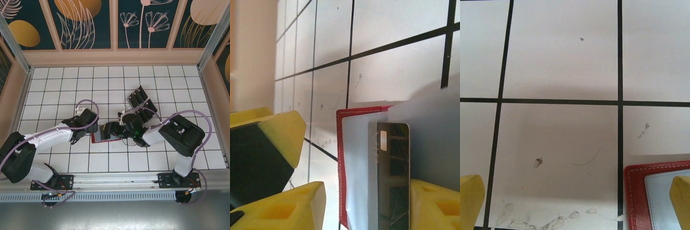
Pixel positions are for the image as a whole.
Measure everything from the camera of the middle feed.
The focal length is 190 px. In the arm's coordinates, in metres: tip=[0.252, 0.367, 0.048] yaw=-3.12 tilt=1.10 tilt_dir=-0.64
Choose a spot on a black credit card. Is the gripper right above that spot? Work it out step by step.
Black credit card: pixel (393, 180)
Going straight down, the gripper lands at: (393, 185)
Offset right in the image ~ 0.000 m
Offset up in the image ~ 0.003 m
Image right, in the arm's axes = (cos(yaw), sin(yaw)) = (cos(-3.12), sin(-3.12)) = (-1.000, -0.022)
Image up, in the arm's axes = (-sin(yaw), cos(yaw)) = (0.022, -1.000)
Move = offset right * image right + offset up * image up = 0.000 * (-1.000, -0.022) + 0.003 * (0.022, -1.000) = (0.000, -0.003) m
New position = tip + move = (0.252, 0.367) + (0.000, -0.003) = (0.252, 0.364) m
Distance to move = sqrt(0.000**2 + (-0.003)**2) = 0.003 m
Lined up (within 0.02 m)? 0.003 < 0.02, so yes
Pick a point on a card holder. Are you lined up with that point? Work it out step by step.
Card holder: pixel (340, 171)
Going straight down, the gripper lands at: (393, 185)
Offset right in the image ~ -0.084 m
Offset up in the image ~ -0.003 m
Image right, in the arm's axes = (cos(yaw), sin(yaw)) = (cos(-3.12), sin(-3.12)) = (-1.000, -0.022)
Image up, in the arm's axes = (-sin(yaw), cos(yaw)) = (0.022, -1.000)
Move = offset right * image right + offset up * image up = -0.084 * (-1.000, -0.022) + (-0.003) * (0.022, -1.000) = (0.084, 0.005) m
New position = tip + move = (0.252, 0.367) + (0.084, 0.005) = (0.336, 0.372) m
Distance to move = sqrt(0.084**2 + 0.005**2) = 0.084 m
Lined up (within 0.02 m)? 0.084 >= 0.02, so no
